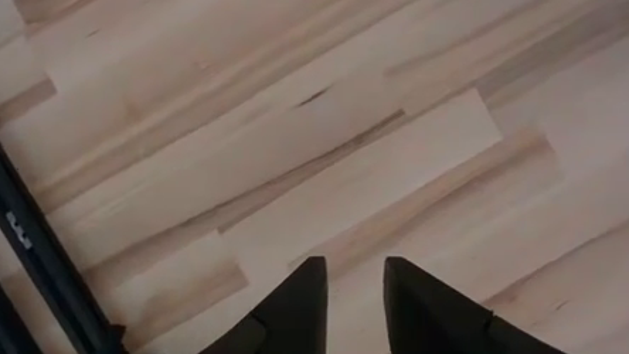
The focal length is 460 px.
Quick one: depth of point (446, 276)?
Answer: 0.323 metres
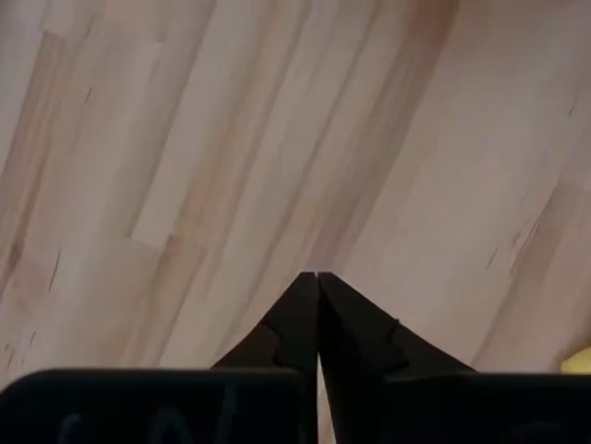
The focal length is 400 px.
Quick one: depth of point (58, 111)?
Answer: 0.249 metres
